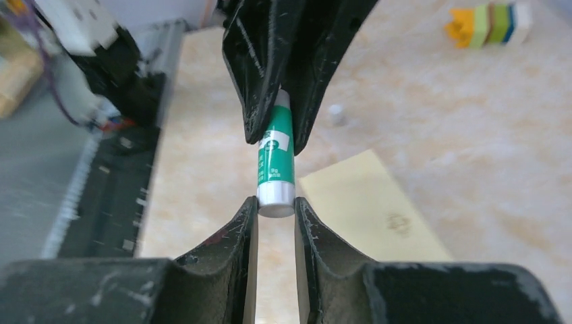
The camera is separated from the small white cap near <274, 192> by 5.4 inches.
